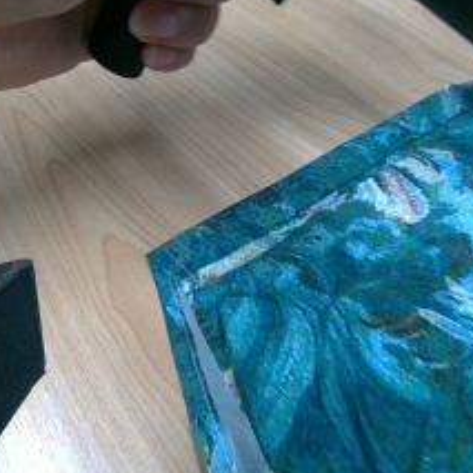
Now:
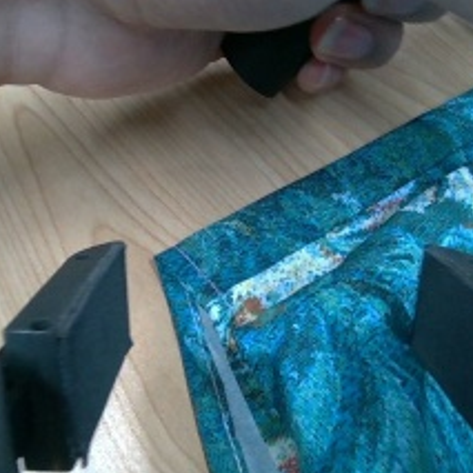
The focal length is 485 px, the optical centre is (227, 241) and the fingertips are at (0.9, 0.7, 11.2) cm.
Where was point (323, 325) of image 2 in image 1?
[252, 283]
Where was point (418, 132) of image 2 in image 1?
[339, 155]
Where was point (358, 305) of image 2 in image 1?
[277, 269]
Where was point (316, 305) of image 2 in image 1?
[248, 271]
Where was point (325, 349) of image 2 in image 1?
[250, 296]
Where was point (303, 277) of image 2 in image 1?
[249, 259]
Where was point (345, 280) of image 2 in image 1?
[270, 255]
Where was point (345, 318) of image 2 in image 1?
[267, 278]
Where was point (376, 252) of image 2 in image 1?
[296, 236]
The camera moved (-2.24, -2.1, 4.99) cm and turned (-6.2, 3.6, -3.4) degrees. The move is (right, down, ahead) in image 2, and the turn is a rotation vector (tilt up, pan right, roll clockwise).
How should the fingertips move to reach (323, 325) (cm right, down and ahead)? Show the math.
Same point in image 1: (252, 283)
Lens distortion: small
With the camera's turn undone = (252, 283) rotated by (6.2, -3.6, 3.4) degrees = (220, 231)
Shift in x = 220 - 323 = -103 px
Pixels from centre = 220 - 227 = -7 px
Depth = (focal length * move right - pixels from centre * move ahead) / shift = (485 * (-2.24) - (-7) * 4.99) / (-103) = (-1086.4 - (-34.93)) / (-103) = -1051.47 / (-103) = 10.2 cm
Right of the camera = (x - centre x) * depth / focal length = (323 - 227) * 10.2 / 485 = 2.0 cm
Down from the camera = (y - centre y) * depth / focal length = (325 - 241) * 10.2 / 485 = 1.8 cm
From the fingertips = (right, down, depth) - fingertips = (2.0, 1.8, 10.2) - (0.9, 0.7, 11.2) = (1.1, 1.1, -1.0) cm
Between the fingers? yes
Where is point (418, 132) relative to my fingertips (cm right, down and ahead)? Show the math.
Same point in image 1: (339, 155)
Lens distortion: small
With the camera's turn undone = (339, 155) rotated by (6.2, -3.6, 3.4) degrees = (316, 107)
Shift in x = 316 - 418 = -102 px
Pixels from centre = 316 - 227 = 89 px
Depth = (focal length * move right - pixels from centre * move ahead) / shift = (485 * (-2.24) - 89 * 4.99) / (-102) = (-1086.4 - 444.11) / (-102) = -1530.51 / (-102) = 15.0 cm
Right of the camera = (x - centre x) * depth / focal length = (418 - 227) * 15.0 / 485 = 5.9 cm
Down from the camera = (y - centre y) * depth / focal length = (132 - 241) * 15.0 / 485 = -3.4 cm
From the fingertips = (right, down, depth) - fingertips = (5.9, -3.4, 15.0) - (0.9, 0.7, 11.2) = (5.0, -4.1, 3.8) cm
Between the fingers? no
